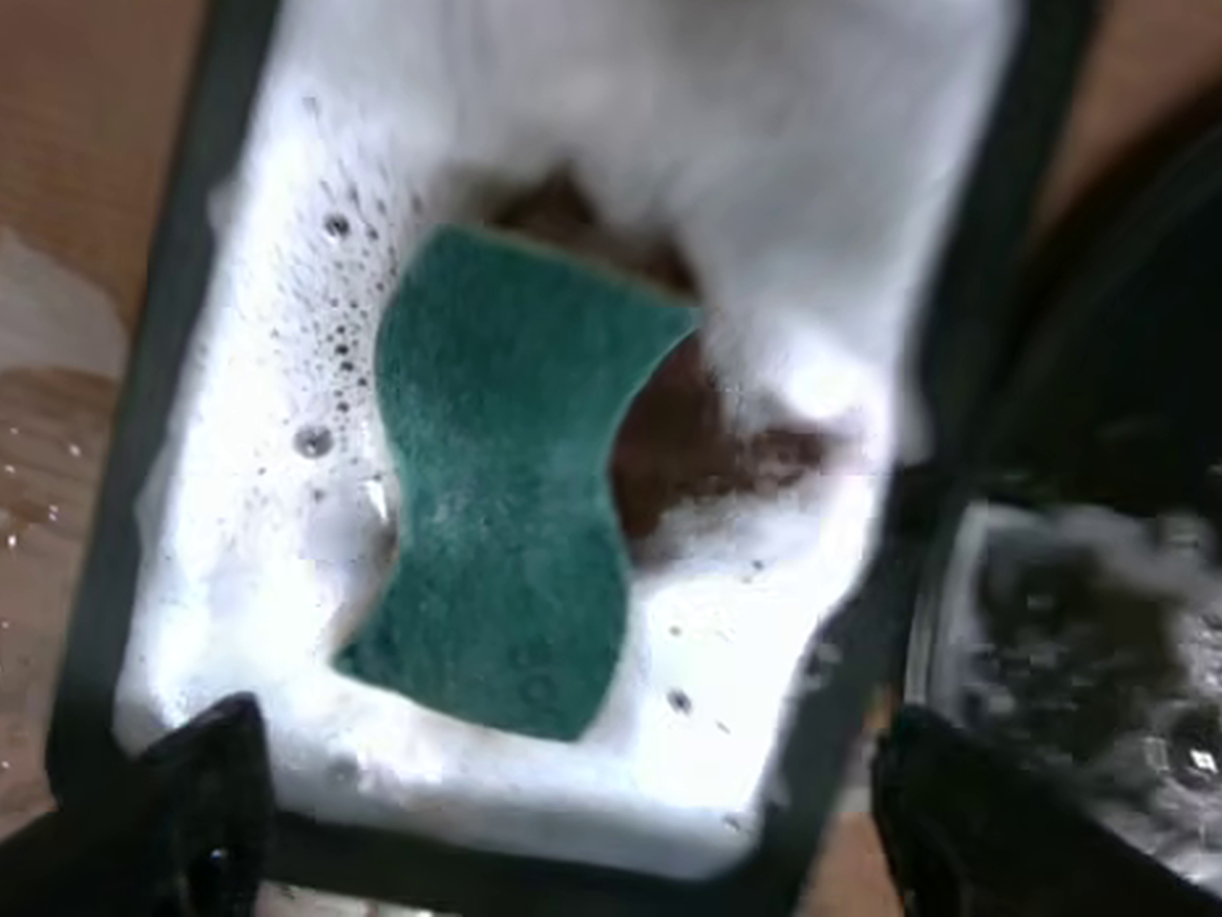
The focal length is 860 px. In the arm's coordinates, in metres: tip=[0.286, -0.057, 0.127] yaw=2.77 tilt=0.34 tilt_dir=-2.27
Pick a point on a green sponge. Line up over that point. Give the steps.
Green sponge: pixel (503, 484)
Where the gripper would land: (518, 522)
Gap right in the image ≈ -0.004 m
Gap up in the image ≈ 0.009 m
Image right, in the arm's axes = (cos(yaw), sin(yaw)) = (cos(2.77), sin(2.77)) = (-0.932, 0.363)
Image up, in the arm's axes = (-sin(yaw), cos(yaw)) = (-0.363, -0.932)
Move = gap right × image right + gap up × image up = -0.004 × (-0.932, 0.363) + 0.009 × (-0.363, -0.932) = (0.000, -0.010) m
Goal = tip + move = (0.286, -0.057) + (0.000, -0.010) = (0.286, -0.067) m
Distance to move = √(0.000² + (-0.010)²) = 0.010 m
Lined up before the move (within 0.02 m)? 0.010 < 0.02, so yes
